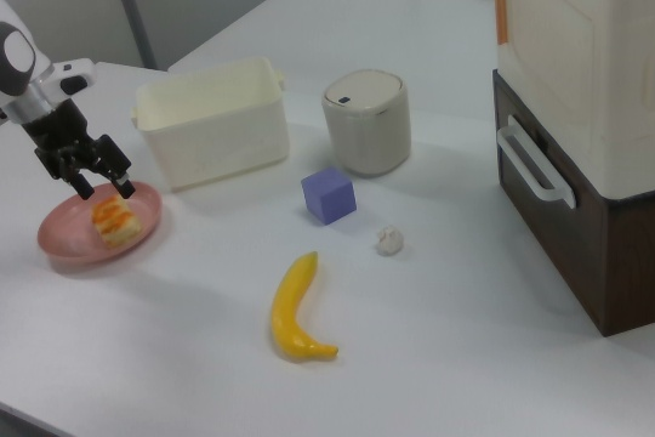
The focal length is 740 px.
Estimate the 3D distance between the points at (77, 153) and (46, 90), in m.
0.110
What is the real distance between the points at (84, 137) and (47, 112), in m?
0.061
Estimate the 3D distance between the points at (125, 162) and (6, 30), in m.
0.243
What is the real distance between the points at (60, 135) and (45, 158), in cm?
10.0
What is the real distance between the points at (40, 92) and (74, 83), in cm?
4.4
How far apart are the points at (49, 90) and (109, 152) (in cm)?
11.7
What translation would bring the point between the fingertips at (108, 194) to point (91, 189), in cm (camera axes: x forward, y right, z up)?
2.5, -3.6, 0.6
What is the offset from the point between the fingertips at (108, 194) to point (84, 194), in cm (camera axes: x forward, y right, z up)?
1.3, -4.2, -0.1
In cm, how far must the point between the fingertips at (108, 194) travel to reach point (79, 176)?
5.5
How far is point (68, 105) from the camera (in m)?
1.025
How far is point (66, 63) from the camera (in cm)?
103.0
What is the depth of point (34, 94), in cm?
97.8
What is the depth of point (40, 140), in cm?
101.9
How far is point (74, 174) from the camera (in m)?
1.120
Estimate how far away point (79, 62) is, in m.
1.029
